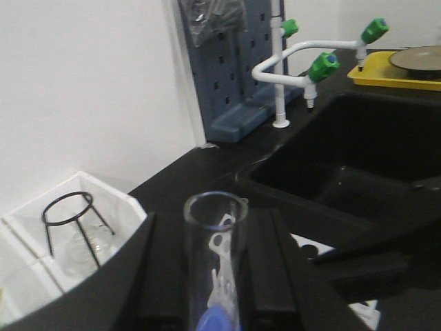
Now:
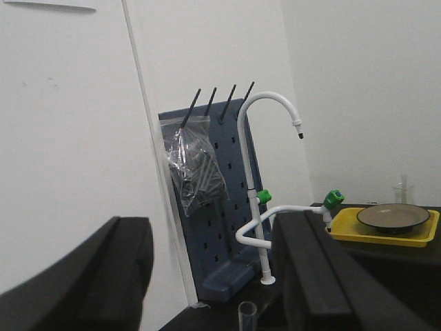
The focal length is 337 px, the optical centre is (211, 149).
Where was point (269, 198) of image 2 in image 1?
[296, 29]
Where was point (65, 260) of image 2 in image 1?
on the gripper
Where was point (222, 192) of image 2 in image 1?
[240, 20]
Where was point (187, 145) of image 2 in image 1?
out of view
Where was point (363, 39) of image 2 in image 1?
out of view
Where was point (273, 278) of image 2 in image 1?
[287, 122]
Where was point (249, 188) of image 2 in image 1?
[273, 15]
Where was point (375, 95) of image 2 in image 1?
out of view
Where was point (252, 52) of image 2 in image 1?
out of view
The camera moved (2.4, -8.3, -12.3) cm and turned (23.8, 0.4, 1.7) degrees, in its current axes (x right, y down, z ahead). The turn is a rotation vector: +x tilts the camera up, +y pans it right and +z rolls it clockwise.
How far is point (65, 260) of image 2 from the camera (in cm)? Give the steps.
In image 1: it moves with the camera, so can't triangulate
Estimated depth ≈ 8.8 cm
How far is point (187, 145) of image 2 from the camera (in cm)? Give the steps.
In image 1: out of view, so can't triangulate
Estimated depth ≈ 95.9 cm
